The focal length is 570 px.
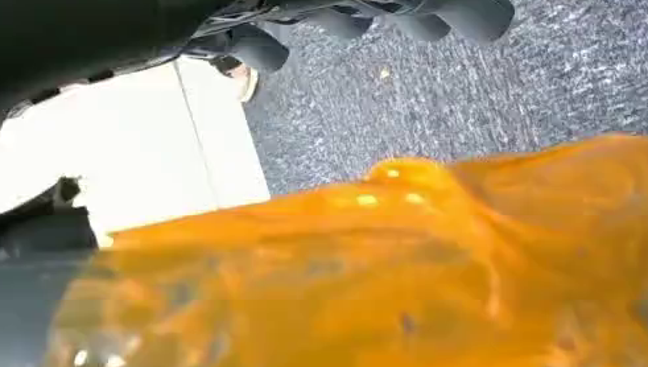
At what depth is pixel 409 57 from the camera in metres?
0.839

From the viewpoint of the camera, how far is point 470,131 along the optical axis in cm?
78.9

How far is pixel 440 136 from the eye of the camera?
83.7cm

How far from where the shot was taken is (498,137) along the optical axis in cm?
75.7

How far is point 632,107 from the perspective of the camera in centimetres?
60.6

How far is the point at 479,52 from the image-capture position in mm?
742

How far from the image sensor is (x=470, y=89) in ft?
2.524

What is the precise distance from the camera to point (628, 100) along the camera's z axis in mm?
608

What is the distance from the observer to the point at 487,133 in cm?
76.9
